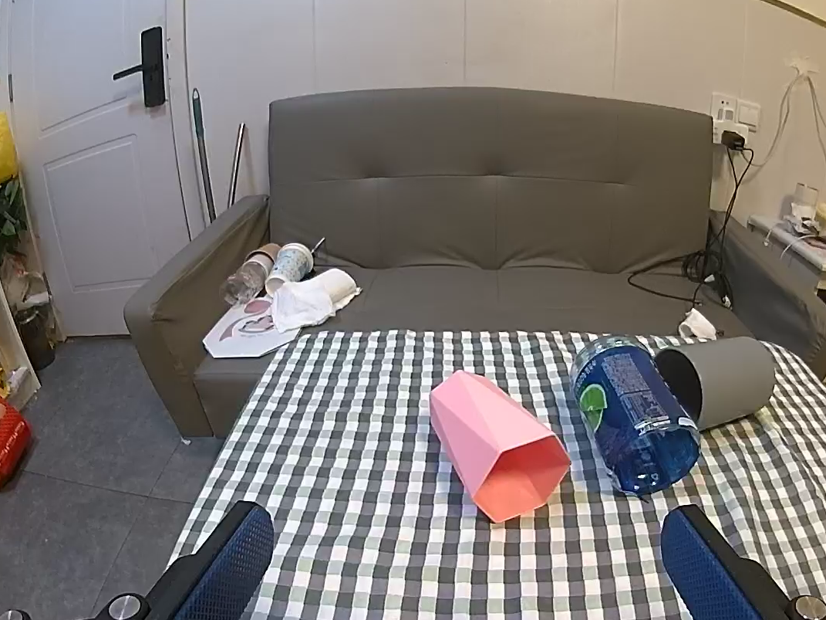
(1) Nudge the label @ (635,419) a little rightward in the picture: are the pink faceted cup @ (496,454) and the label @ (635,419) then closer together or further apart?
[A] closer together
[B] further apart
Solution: B
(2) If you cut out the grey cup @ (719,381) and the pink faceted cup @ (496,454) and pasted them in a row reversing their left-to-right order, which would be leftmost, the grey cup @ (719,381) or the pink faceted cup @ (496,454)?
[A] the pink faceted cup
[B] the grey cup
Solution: B
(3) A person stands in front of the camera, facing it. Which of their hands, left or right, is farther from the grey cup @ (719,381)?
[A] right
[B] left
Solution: A
